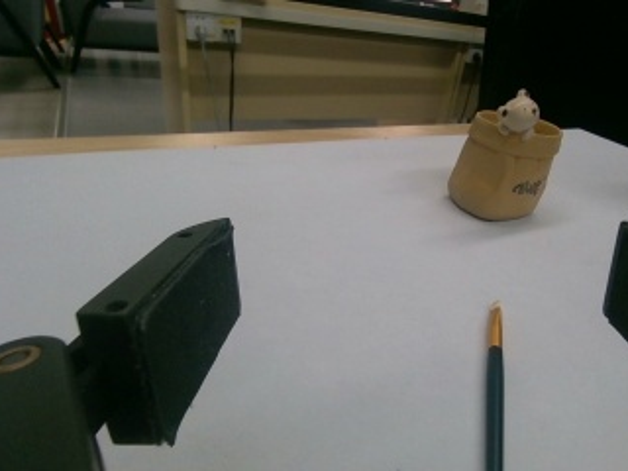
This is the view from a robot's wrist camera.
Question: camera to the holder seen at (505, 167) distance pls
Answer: 33.9 cm

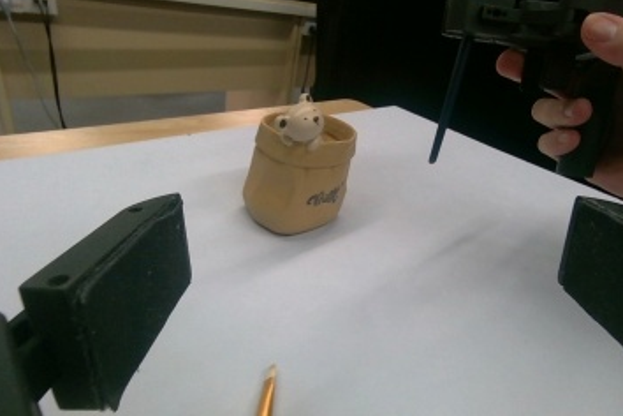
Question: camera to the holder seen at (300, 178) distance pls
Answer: 27.5 cm

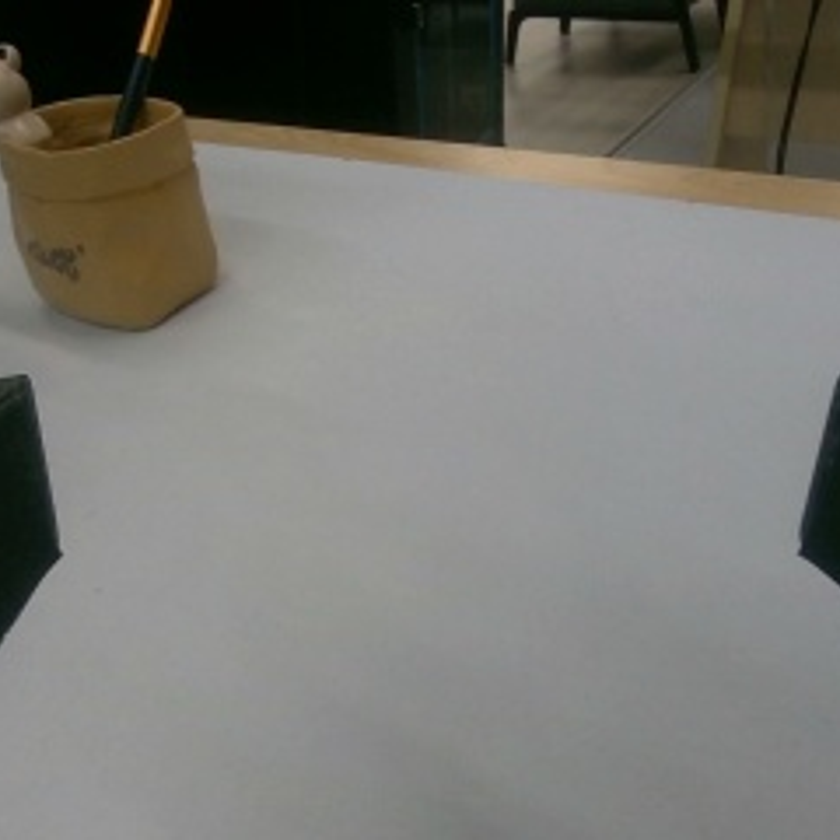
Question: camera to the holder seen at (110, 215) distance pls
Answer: 28.9 cm

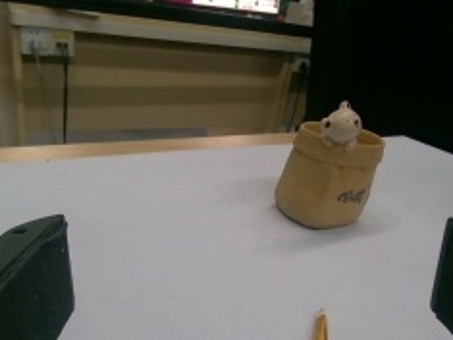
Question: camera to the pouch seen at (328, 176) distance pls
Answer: 34.3 cm

